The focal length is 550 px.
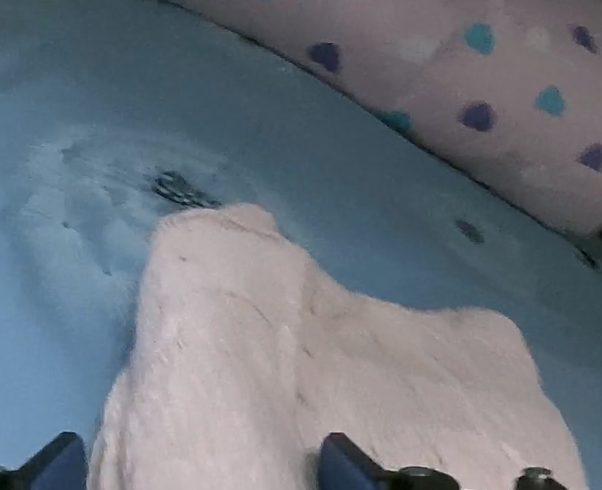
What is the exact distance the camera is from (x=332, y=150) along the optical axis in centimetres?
51.3

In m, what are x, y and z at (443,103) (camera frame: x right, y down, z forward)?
(0.177, -0.175, 0.640)

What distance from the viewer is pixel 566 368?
1.447ft

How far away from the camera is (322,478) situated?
13.4 centimetres

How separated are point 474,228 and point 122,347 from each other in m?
0.48

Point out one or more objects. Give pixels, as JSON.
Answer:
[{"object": "small pale pink fluffy garment", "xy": [277, 383]}]

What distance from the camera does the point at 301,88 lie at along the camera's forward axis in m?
0.60

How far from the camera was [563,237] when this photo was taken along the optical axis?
0.81 metres

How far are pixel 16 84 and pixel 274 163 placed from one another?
20.2 centimetres

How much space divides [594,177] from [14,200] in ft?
2.31

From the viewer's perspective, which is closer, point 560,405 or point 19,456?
point 19,456

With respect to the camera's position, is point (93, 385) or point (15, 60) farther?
point (15, 60)

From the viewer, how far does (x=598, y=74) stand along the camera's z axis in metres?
0.64

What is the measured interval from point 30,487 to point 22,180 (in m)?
0.20

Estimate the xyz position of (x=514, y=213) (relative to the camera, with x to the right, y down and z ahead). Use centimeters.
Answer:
(30.0, -5.0, 72.5)

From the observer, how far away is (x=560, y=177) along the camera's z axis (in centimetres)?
68.1

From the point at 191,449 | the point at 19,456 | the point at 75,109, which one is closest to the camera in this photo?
the point at 191,449

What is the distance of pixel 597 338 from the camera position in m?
0.57
